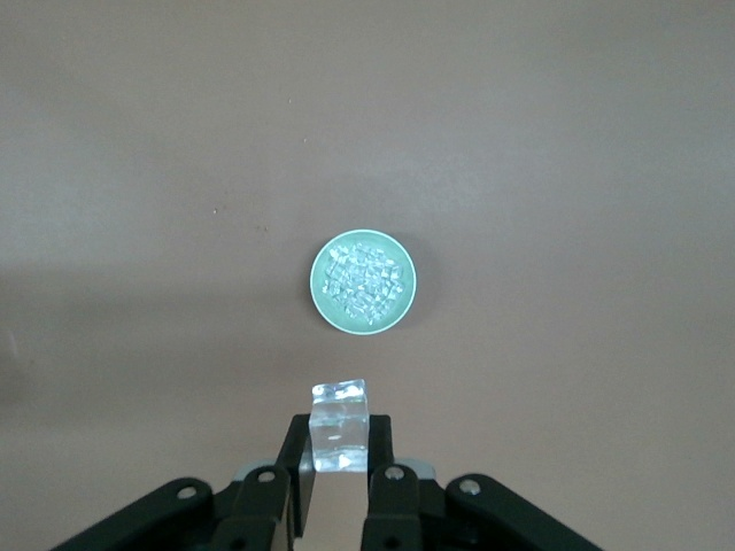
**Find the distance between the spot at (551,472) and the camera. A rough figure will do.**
26 inches.

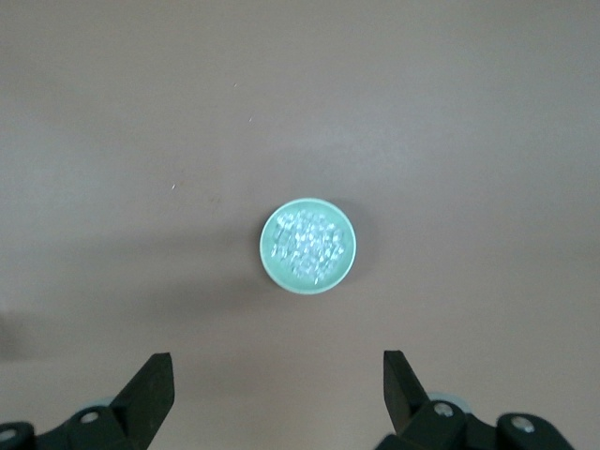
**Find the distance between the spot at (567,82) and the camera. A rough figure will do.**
21 inches.

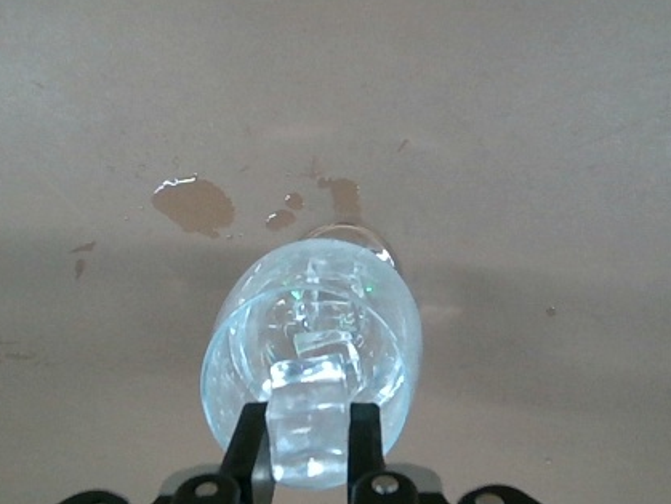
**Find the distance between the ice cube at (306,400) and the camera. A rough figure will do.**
7 inches.

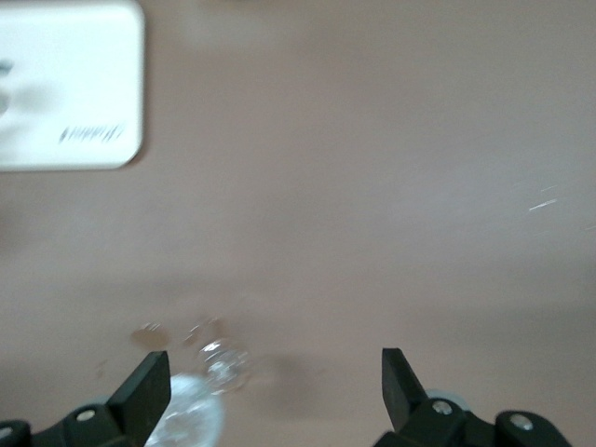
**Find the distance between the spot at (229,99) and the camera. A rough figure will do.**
19 inches.

